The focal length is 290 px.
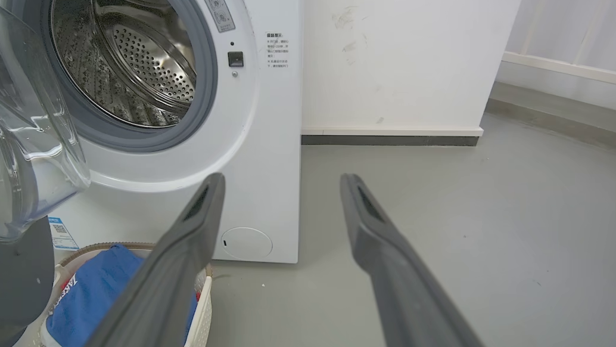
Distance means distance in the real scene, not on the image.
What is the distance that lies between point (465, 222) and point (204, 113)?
2.435ft

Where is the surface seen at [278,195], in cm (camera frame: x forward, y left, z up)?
(55.1, 5.8, -4.1)

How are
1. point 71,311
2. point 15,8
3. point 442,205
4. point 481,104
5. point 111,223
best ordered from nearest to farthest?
point 15,8, point 71,311, point 111,223, point 442,205, point 481,104

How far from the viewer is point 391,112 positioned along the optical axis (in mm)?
1082

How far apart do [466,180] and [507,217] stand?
170mm

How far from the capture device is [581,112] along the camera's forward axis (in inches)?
51.72

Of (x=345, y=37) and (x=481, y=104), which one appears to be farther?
(x=481, y=104)

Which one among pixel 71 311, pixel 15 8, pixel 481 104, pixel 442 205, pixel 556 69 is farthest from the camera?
pixel 556 69

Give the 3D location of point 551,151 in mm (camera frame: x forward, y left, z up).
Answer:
(1155, -893, 83)

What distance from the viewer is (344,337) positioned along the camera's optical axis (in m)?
0.581

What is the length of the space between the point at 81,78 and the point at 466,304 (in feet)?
3.258

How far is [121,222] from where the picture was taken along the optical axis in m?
0.599

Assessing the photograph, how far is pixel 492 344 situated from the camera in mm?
564

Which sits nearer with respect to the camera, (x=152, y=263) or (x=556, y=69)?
(x=152, y=263)

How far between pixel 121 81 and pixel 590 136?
170.3 centimetres

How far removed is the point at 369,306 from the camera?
63.6cm

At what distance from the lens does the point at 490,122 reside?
52.55 inches

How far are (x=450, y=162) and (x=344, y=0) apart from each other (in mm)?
645

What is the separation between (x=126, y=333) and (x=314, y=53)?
0.993 m

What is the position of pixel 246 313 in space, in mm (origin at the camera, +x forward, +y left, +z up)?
(605, 130, -289)

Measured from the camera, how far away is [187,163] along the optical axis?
526mm

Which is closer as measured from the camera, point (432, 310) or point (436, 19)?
point (432, 310)

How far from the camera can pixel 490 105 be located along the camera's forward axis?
4.698 feet
